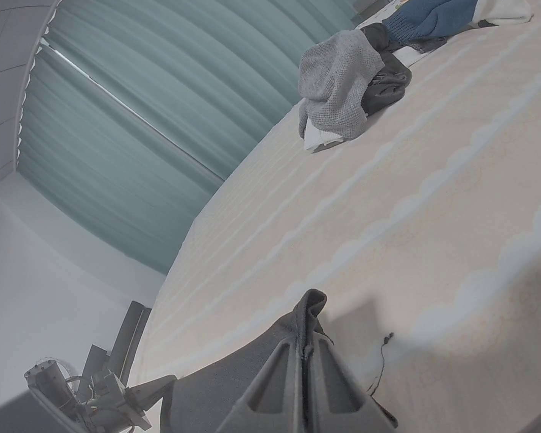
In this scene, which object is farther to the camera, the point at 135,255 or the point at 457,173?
the point at 135,255

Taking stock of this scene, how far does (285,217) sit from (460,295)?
21.8 cm

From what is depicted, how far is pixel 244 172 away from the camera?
0.855 meters

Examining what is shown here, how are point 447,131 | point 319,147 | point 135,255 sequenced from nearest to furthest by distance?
point 447,131, point 319,147, point 135,255

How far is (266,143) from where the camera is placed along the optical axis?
91.9 centimetres

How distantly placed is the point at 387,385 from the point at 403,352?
20mm

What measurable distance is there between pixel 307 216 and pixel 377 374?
0.563ft

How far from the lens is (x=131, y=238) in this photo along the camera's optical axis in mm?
1995

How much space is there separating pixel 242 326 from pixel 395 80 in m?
0.378

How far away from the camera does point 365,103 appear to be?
235 mm

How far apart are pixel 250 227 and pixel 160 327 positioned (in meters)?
0.478

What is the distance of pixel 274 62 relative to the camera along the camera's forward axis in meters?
1.147

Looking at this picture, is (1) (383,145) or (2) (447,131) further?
(1) (383,145)

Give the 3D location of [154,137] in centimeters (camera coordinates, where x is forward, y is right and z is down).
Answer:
(142.7, -92.9, -63.2)

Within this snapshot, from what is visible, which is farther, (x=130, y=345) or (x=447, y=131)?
(x=130, y=345)

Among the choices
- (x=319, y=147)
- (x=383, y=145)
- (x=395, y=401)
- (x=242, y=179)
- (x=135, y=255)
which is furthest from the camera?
(x=135, y=255)

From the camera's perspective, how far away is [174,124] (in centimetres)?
138.1

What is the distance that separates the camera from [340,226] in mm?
168

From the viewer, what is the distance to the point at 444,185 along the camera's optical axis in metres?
0.104

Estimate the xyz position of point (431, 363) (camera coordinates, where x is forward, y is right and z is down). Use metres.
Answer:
(0.057, 0.073, 0.068)

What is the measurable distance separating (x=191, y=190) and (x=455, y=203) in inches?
70.87

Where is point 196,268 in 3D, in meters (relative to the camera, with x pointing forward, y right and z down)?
(0.520, -0.205, 0.139)

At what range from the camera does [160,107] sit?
4.290 ft
